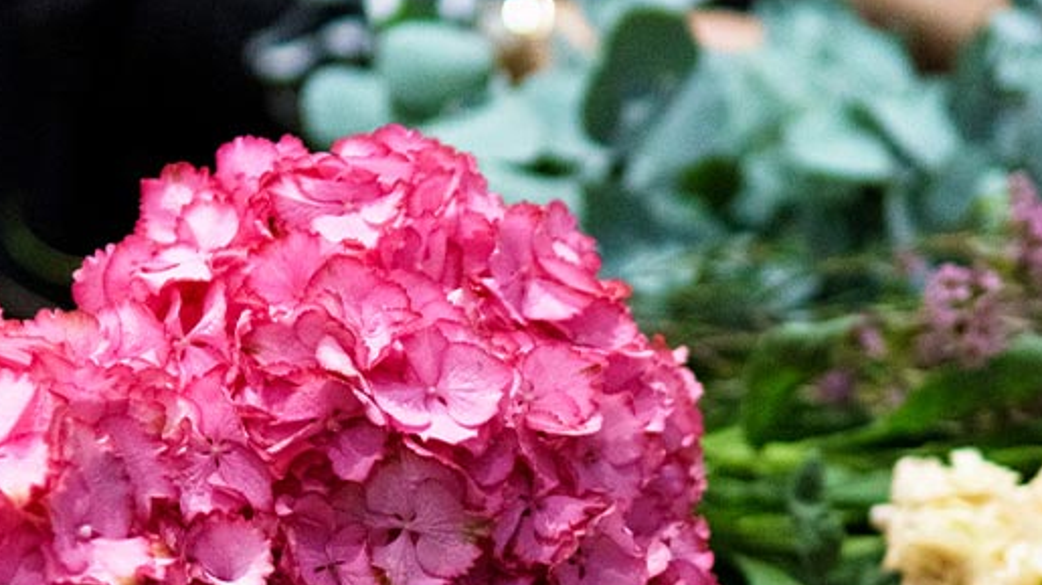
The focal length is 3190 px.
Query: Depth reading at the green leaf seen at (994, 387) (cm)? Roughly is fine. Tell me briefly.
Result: The depth is 81 cm.
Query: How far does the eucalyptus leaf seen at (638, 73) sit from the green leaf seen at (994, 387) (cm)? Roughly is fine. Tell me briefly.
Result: About 20 cm apart.
